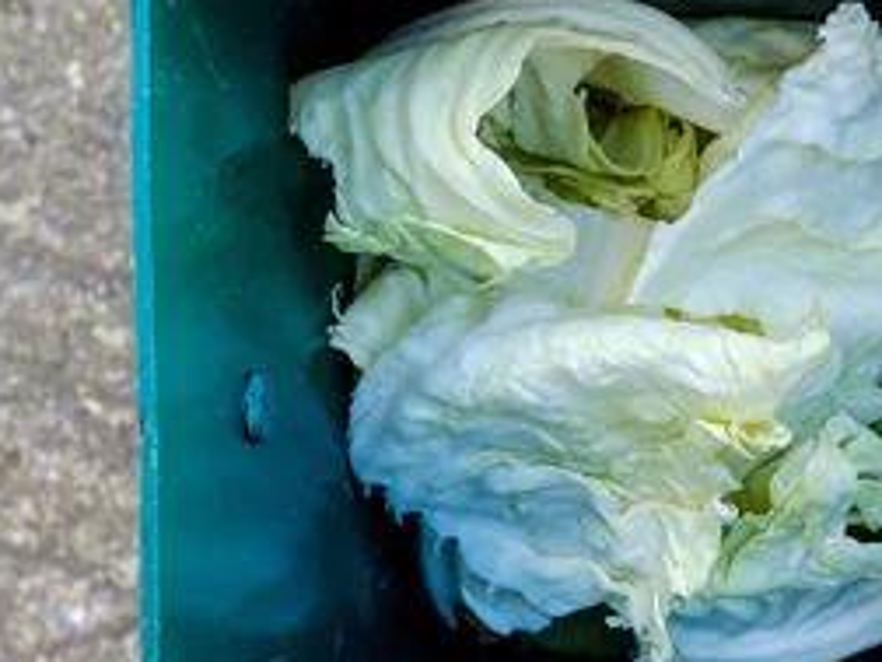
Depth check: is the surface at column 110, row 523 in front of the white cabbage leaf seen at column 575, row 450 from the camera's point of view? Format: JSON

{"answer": false}

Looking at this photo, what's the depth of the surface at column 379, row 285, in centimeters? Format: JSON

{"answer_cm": 64.8}

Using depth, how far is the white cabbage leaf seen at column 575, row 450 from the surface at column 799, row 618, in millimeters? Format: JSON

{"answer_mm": 75}

